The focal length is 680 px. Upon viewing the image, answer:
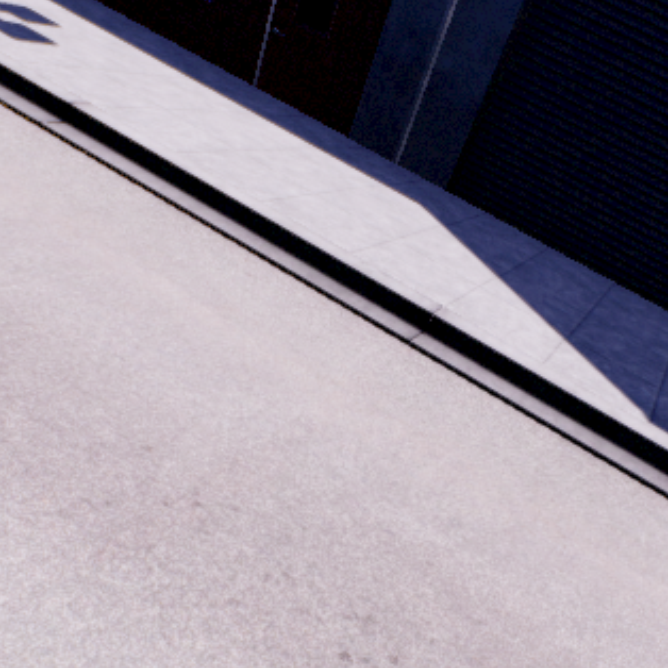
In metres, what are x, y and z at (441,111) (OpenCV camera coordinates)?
(1.92, -3.64, 12.36)

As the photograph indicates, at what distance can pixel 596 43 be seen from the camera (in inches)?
442

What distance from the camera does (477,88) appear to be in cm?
1197

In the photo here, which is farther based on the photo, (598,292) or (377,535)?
(598,292)

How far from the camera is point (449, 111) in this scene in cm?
1229

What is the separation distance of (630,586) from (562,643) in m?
1.07

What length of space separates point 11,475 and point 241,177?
226 inches

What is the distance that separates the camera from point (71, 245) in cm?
648

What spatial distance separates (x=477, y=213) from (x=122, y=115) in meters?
5.61

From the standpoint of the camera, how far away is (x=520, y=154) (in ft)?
39.9

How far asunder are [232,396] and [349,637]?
2.22 metres

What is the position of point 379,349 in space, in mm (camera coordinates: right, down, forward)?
(476, 201, 6731)

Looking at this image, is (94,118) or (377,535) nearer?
(377,535)

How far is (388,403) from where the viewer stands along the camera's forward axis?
588cm

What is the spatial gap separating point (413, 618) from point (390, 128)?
10.3m

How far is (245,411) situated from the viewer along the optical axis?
5.09 metres

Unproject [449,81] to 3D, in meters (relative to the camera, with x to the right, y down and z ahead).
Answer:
(2.02, -4.05, 12.18)

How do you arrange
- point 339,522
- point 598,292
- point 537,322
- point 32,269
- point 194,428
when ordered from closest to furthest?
point 339,522, point 194,428, point 32,269, point 537,322, point 598,292

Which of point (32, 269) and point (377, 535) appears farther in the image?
point (32, 269)

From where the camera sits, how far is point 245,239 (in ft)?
25.6

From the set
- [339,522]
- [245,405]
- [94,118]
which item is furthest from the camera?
[94,118]

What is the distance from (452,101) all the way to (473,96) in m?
0.38

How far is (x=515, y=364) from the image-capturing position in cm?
690
